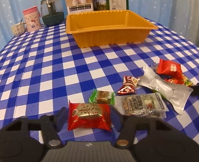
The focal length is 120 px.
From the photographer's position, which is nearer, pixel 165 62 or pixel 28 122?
pixel 28 122

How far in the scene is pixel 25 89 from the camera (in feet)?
0.717

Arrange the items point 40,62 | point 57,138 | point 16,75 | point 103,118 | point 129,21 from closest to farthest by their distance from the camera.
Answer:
point 57,138, point 103,118, point 16,75, point 40,62, point 129,21

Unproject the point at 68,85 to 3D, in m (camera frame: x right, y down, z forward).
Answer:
(-0.062, 0.009, 0.226)

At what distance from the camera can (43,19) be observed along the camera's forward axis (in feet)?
1.684

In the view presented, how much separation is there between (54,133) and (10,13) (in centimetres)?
109.8

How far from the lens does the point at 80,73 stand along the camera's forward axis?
25.1 cm

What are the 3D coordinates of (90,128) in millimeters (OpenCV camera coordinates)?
(-13, 69, 161)

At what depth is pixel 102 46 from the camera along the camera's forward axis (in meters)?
0.330

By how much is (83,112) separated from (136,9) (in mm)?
940

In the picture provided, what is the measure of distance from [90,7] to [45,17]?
241 mm

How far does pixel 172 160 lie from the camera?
3.9cm

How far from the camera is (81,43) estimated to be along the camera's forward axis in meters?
0.308

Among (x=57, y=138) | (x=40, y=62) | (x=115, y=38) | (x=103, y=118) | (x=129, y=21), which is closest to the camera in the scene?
(x=57, y=138)

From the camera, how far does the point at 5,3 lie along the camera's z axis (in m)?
0.559

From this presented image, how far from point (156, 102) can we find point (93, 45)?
9.33 inches

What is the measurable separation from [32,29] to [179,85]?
67.6 centimetres

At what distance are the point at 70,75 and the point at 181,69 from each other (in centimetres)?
24.8

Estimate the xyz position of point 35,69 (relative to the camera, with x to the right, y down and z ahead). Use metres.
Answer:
(-0.162, -0.030, 0.267)

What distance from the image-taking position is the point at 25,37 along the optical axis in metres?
0.466

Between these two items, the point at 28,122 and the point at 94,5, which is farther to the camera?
the point at 94,5

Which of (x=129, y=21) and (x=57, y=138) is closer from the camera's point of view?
(x=57, y=138)

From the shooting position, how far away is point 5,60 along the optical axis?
12.39 inches
